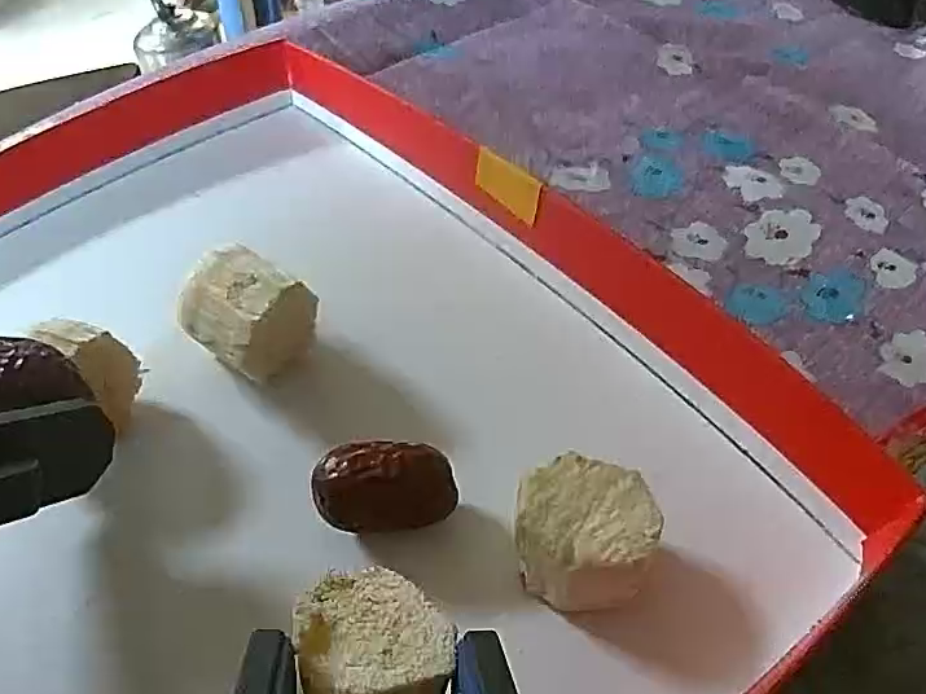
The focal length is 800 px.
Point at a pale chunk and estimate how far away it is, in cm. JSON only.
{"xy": [246, 310], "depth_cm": 17.4}
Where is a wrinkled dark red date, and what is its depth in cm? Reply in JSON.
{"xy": [368, 484], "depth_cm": 15.3}
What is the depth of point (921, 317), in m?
0.196
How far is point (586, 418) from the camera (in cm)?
17.8
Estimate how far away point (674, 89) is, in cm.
27.5
